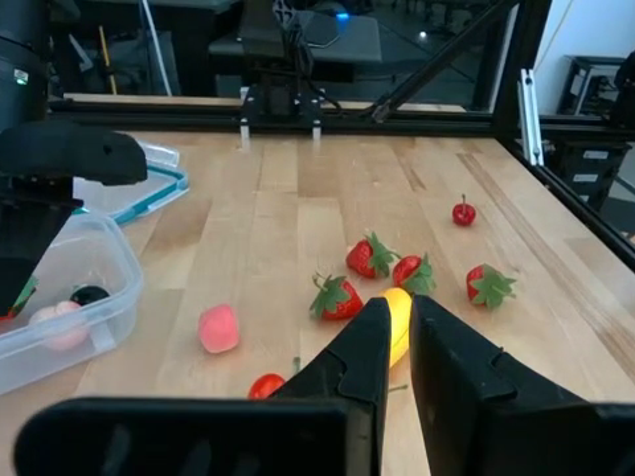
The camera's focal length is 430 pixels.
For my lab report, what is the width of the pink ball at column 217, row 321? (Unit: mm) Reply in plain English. About 26 mm across.
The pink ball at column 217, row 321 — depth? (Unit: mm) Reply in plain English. The depth is 292 mm.
